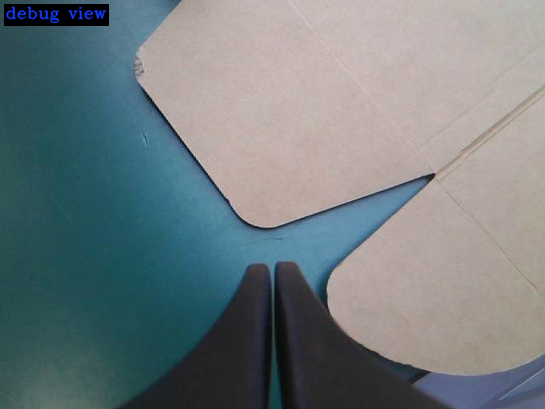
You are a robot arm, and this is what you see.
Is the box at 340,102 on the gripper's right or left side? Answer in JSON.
{"answer": "right"}
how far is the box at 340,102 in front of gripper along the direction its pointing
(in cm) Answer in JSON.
{"answer_cm": 13.1}
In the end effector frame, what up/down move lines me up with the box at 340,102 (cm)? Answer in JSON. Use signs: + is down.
{"down_cm": -3.2}
